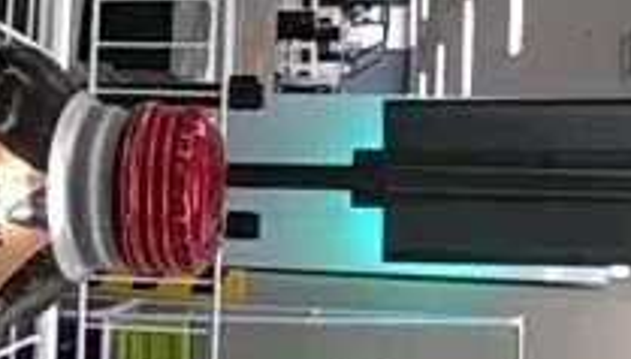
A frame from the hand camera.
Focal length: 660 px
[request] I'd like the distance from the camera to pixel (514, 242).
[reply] 126.6 centimeters
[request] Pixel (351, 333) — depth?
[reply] 193.9 centimeters
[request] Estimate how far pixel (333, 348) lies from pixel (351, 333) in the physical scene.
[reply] 7.0 centimeters
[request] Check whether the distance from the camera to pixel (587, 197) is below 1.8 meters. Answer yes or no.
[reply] Yes
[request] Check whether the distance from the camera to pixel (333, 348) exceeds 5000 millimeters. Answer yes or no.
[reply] No
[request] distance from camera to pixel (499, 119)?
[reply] 131.7 centimeters
